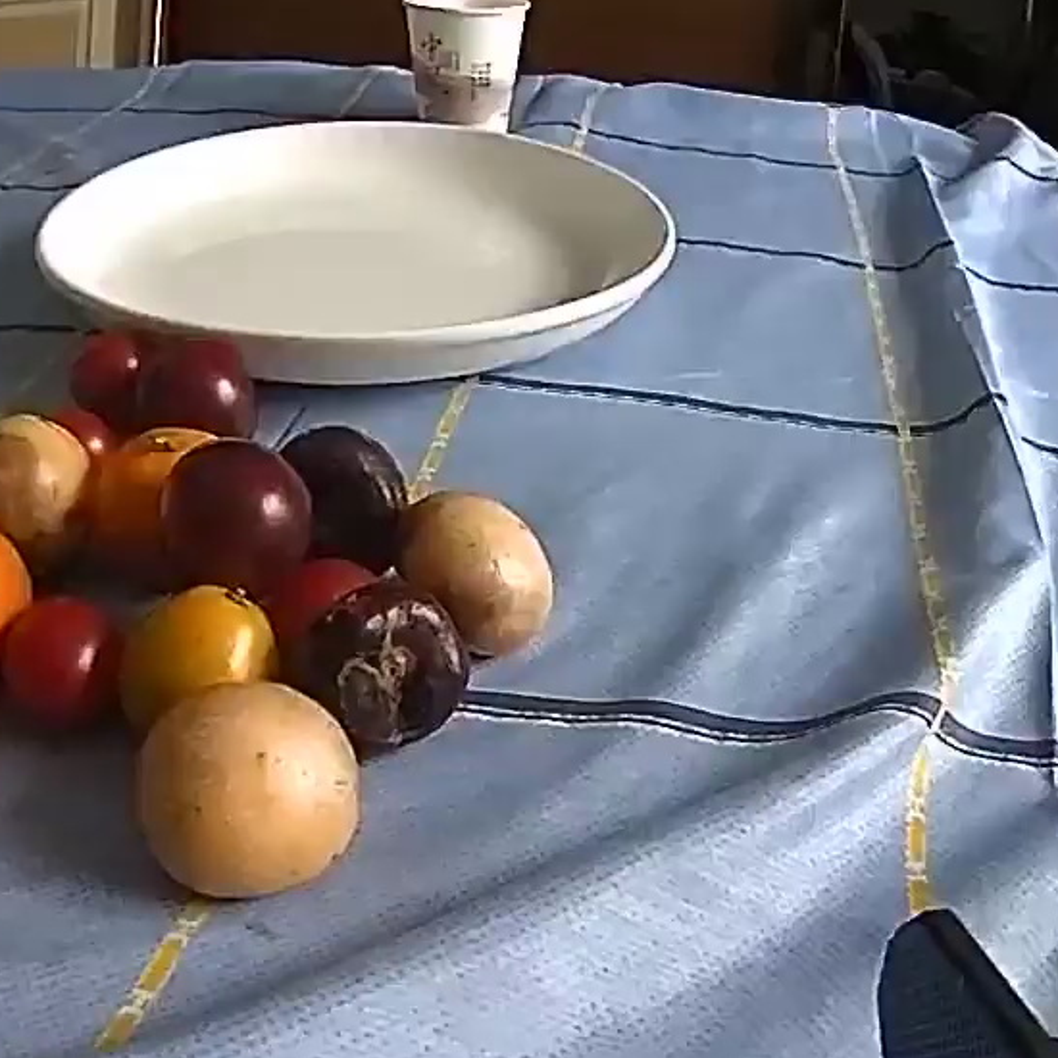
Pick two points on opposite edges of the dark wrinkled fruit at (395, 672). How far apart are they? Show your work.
Real span ≈ 3.7 cm
Opposite edges: (329, 608), (444, 720)
Span in pixels = sqrt((444 - 329)^2 + (720 - 608)^2) = 161 px
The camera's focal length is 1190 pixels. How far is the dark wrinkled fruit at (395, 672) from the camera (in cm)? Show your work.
Distance from the camera = focal length * real span / span in pixels = 1190 * 3.7 / 161 = 27.3 cm
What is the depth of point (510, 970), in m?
0.215
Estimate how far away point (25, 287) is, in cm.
49.2
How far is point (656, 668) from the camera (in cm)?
30.1
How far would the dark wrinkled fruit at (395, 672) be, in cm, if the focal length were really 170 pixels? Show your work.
Distance from the camera = focal length * real span / span in pixels = 170 * 3.7 / 161 = 3.9 cm
